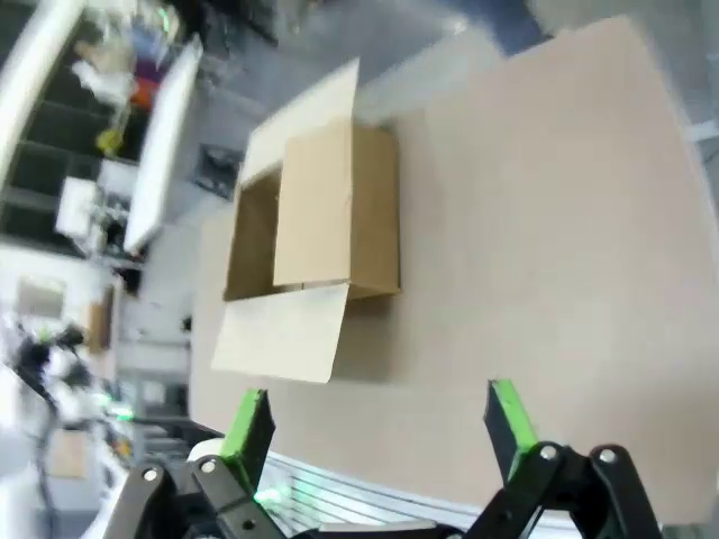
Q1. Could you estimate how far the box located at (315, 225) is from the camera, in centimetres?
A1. Approximately 55.0 centimetres

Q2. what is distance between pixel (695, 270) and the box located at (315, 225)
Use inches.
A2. Approximately 18.5 inches

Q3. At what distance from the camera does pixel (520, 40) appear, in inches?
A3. Approximately 40.6 inches

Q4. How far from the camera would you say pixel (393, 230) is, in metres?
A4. Approximately 0.588 metres

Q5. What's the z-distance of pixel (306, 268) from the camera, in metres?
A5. Approximately 0.542 metres

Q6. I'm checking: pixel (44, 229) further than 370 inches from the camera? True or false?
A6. False

